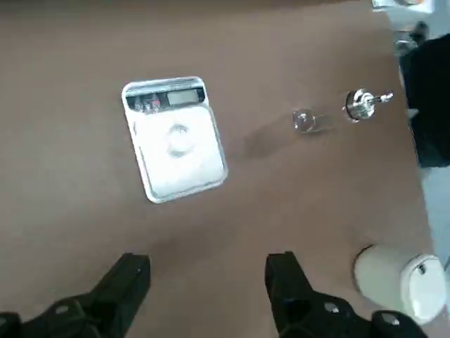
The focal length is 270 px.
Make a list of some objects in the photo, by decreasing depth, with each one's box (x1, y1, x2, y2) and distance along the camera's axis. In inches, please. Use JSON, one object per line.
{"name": "black cloth", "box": [400, 35, 450, 167], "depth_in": 29.5}
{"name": "white cylindrical container", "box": [354, 245, 446, 325], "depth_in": 21.3}
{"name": "silver digital scale", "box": [122, 77, 228, 203], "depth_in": 18.9}

